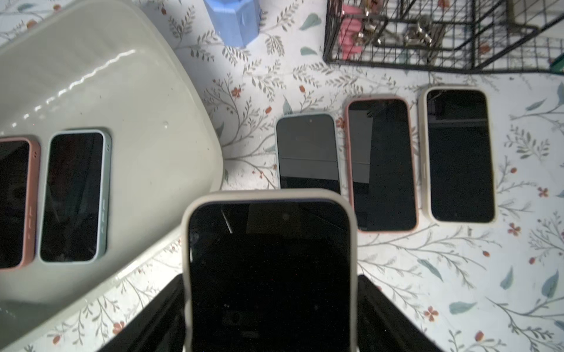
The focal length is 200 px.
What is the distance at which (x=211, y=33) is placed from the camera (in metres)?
0.270

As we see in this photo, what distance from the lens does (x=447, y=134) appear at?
9.47 inches

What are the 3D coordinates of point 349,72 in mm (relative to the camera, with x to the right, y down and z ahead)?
(97, -124, 259)

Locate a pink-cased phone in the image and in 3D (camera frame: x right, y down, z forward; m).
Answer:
[382, 165], at (0.129, -0.010, 0.239)

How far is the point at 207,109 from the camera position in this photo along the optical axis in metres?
0.259

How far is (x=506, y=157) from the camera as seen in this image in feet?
0.792

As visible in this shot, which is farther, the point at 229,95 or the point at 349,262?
the point at 229,95

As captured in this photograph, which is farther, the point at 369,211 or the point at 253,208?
the point at 369,211

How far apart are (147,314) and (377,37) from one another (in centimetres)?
31.9

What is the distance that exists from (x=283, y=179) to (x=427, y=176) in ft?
0.563

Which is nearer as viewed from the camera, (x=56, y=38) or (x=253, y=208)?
(x=253, y=208)

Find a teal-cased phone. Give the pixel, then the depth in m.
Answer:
(308, 152), 0.244 m

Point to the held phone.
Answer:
(268, 238)

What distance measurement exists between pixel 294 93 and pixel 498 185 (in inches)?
10.60

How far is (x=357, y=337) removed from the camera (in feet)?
0.267

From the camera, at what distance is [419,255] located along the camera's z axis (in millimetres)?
231

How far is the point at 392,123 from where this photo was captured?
0.243 meters

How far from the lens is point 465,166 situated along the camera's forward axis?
235 mm

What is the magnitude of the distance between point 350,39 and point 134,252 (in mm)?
366

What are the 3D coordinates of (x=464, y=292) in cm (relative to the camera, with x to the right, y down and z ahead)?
(21.7, 12.8, 22.6)

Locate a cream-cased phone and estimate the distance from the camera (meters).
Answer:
(461, 155), 0.237 meters
